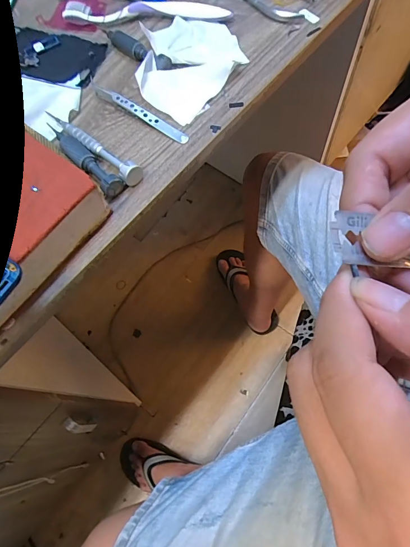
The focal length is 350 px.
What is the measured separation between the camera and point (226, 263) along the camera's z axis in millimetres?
1035

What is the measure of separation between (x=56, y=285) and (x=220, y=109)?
21.1 centimetres

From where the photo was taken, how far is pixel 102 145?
0.314 metres

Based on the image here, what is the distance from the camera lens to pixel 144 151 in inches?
12.12

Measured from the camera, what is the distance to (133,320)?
1.035 meters

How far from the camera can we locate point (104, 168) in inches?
11.96

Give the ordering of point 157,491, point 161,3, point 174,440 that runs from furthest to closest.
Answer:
point 174,440 > point 157,491 > point 161,3

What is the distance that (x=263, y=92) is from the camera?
32.5 centimetres

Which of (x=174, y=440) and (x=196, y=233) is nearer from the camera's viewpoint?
(x=174, y=440)

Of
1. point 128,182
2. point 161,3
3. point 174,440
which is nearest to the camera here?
point 128,182

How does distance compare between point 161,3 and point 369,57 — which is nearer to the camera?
point 161,3

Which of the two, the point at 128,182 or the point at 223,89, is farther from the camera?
the point at 223,89

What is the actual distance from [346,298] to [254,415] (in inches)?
34.26

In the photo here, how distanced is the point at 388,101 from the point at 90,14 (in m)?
1.195

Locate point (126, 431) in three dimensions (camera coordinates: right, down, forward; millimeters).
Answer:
(-210, 421, 921)

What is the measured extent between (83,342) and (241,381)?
0.469m

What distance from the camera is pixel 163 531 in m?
0.357

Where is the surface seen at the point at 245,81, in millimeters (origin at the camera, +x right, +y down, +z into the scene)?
(39, -182, 327)

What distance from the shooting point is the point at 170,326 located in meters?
1.033

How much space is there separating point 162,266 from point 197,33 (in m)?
0.796

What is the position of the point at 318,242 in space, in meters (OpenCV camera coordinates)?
(0.151, -0.041, 0.460)

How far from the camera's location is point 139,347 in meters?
1.005

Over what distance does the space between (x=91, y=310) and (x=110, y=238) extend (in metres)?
0.805
